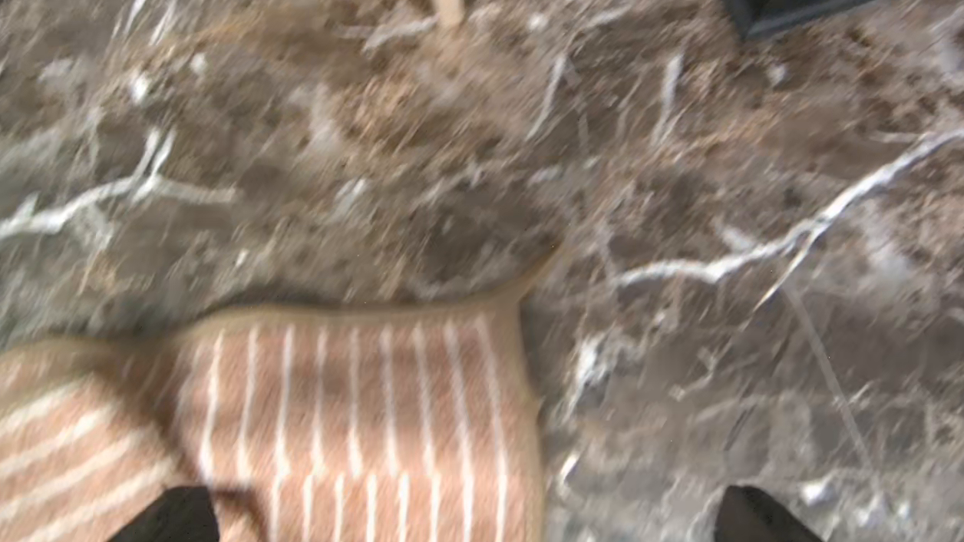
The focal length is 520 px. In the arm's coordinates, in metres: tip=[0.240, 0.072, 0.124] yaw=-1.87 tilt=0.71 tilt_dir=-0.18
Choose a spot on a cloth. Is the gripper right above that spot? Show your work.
Cloth: at (351, 440)
Where the gripper would land: (487, 420)
Gap right in the image ≈ -0.055 m
Gap up in the image ≈ -0.009 m
Image right, in the arm's axes = (cos(yaw), sin(yaw)) = (cos(-1.87), sin(-1.87)) = (-0.295, -0.956)
Image up, in the arm's axes = (-sin(yaw), cos(yaw)) = (0.956, -0.295)
Move = gap right × image right + gap up × image up = -0.055 × (-0.295, -0.956) + (-0.009) × (0.956, -0.295) = (0.008, 0.055) m
New position = tip + move = (0.240, 0.072) + (0.008, 0.055) = (0.248, 0.127) m
Distance to move = √(0.008² + 0.055²) = 0.056 m
Lined up (within 0.02 m)? 0.056 ≥ 0.02, so no
